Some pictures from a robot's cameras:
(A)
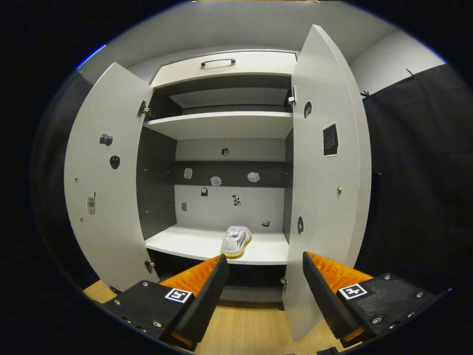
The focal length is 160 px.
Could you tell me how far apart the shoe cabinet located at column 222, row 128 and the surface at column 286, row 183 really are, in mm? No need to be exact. 347
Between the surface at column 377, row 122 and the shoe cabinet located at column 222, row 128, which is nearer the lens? shoe cabinet located at column 222, row 128
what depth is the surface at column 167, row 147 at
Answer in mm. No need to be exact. 630
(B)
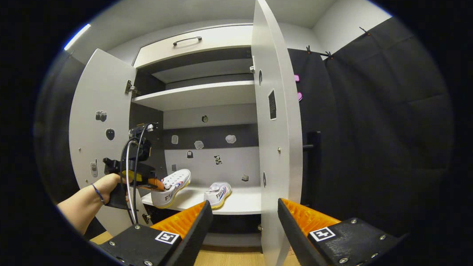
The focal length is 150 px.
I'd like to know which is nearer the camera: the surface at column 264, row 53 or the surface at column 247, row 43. surface at column 264, row 53
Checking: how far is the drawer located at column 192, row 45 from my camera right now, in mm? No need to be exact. 420
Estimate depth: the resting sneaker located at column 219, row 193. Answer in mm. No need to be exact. 445
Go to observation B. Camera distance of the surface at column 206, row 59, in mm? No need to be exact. 504
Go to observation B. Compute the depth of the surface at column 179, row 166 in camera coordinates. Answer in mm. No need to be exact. 693
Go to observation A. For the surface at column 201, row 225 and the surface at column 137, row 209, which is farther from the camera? surface at column 201, row 225
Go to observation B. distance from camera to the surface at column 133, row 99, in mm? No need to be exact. 445
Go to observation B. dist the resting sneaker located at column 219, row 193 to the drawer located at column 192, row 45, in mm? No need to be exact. 621
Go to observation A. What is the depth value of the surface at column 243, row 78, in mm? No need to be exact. 428
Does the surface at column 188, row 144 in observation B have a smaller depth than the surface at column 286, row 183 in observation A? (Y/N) N
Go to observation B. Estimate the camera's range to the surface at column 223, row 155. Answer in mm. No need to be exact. 690
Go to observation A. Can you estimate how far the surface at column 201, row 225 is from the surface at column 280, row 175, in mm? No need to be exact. 451
